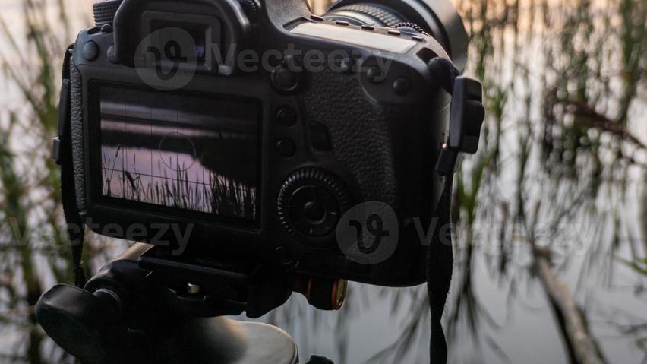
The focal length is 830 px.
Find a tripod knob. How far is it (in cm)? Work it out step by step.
Pixel: (81, 322)
Opposite edges: (42, 295), (117, 348)
Apparent span = √((117 - 42)² + (348 - 295)²) = 92 px
Physical span ≈ 3.3 cm
Distance = focal length × physical span / apparent span = 830 × 3.3 / 92 = 29.8 cm
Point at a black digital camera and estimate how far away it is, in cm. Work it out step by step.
Pixel: (267, 118)
Opposite edges: (64, 96), (474, 141)
Apparent span = √((474 - 64)² + (141 - 96)²) = 412 px
Physical span ≈ 15.8 cm
Distance = focal length × physical span / apparent span = 830 × 15.8 / 412 = 31.8 cm
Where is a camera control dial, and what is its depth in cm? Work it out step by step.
Pixel: (311, 204)
Opposite edges: (311, 166), (311, 242)
Apparent span = 242 - 166 = 76 px
Physical span ≈ 2.9 cm
Distance = focal length × physical span / apparent span = 830 × 2.9 / 76 = 31.7 cm
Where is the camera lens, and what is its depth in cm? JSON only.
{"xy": [406, 13], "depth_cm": 39.4}
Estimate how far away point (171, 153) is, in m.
0.32
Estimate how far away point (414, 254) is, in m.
0.32
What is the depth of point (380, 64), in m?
0.31
